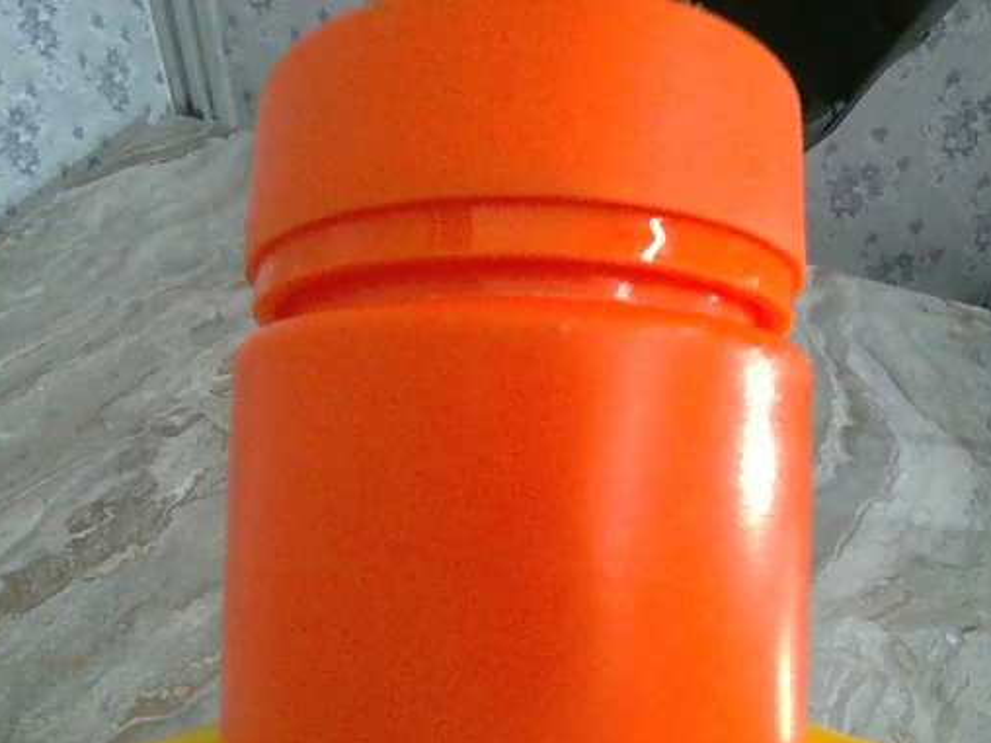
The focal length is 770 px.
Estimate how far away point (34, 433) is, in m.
0.426
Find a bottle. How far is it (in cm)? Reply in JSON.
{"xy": [510, 586], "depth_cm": 5.0}
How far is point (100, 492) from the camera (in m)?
0.403
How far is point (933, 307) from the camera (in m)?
0.572
